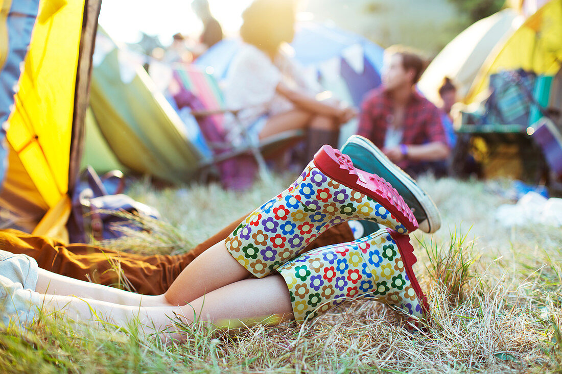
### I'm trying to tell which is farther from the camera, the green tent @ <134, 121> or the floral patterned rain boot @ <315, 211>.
The green tent

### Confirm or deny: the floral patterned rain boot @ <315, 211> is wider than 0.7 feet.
No

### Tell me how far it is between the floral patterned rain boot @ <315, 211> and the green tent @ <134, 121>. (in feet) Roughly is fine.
5 feet

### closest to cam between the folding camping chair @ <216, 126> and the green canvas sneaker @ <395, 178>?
The green canvas sneaker

